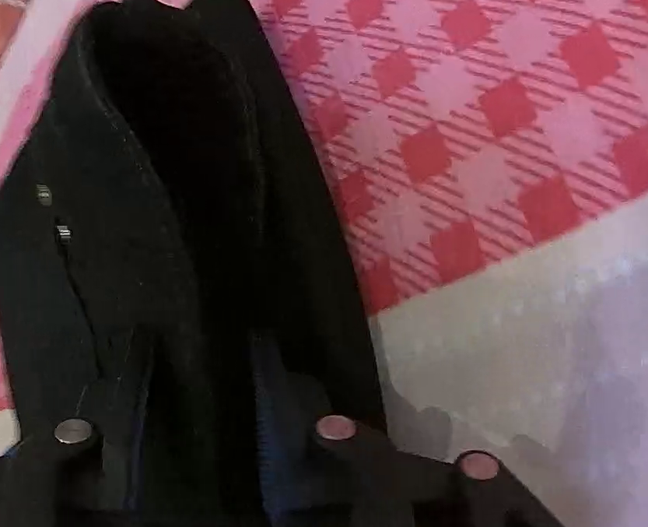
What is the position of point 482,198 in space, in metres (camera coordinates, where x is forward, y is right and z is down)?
(0.114, 0.040, -0.015)

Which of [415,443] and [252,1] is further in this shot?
[252,1]

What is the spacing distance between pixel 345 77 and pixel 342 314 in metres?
0.07

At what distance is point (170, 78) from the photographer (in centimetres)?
12.1

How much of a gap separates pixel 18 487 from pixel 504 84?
0.13 metres

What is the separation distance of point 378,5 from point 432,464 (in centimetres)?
12.5

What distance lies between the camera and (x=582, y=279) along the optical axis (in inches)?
3.86

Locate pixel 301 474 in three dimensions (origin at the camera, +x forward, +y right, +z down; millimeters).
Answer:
(75, -2, 35)

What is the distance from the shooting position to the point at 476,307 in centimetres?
11.4

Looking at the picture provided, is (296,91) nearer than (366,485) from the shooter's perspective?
No

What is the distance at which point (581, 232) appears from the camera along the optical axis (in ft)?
0.32

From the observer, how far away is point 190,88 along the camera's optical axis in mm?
123

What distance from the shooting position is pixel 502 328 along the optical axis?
110mm

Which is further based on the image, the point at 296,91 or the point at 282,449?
the point at 296,91

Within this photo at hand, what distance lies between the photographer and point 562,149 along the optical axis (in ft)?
0.33

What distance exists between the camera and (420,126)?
12.5cm

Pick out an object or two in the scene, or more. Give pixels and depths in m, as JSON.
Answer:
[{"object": "pants", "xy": [173, 170], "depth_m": 0.115}]

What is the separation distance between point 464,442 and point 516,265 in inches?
1.76
